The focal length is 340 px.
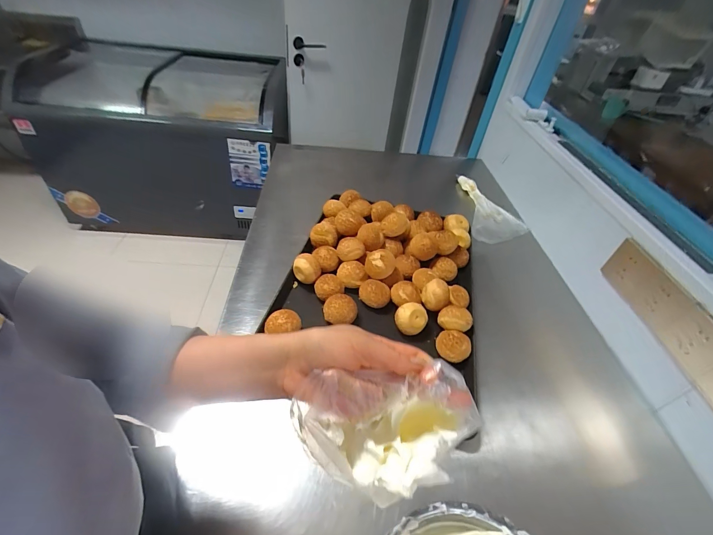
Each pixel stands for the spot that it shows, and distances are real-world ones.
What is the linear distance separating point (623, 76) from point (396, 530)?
1872 millimetres

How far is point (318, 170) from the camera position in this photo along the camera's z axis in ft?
3.51

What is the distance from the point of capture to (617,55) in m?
1.62

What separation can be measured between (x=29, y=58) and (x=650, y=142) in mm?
2640

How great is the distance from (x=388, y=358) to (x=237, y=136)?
1.32 metres

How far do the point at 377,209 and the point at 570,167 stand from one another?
518 mm

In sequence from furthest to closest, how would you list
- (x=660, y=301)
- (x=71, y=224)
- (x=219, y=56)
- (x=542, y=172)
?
(x=71, y=224)
(x=219, y=56)
(x=542, y=172)
(x=660, y=301)

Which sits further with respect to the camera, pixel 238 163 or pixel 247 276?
pixel 238 163

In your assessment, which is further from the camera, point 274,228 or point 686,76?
point 686,76

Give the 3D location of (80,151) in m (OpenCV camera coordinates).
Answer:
(-1.189, -0.497, 1.394)

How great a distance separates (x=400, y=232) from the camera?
783mm

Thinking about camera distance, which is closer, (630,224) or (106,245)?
(630,224)

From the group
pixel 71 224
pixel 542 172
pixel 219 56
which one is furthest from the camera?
pixel 71 224

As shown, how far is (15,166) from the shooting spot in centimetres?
159.9

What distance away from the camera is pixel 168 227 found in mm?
1692

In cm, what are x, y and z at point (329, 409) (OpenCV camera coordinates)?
(-2.1, 10.5, 24.6)

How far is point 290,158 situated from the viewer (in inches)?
47.37

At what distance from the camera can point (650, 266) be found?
615 mm

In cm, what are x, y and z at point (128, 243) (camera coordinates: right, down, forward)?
(-117.1, -12.4, 166.9)

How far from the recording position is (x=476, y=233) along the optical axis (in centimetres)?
89.4

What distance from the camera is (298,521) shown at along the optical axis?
0.45 metres

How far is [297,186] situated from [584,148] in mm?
787

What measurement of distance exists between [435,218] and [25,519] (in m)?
0.83
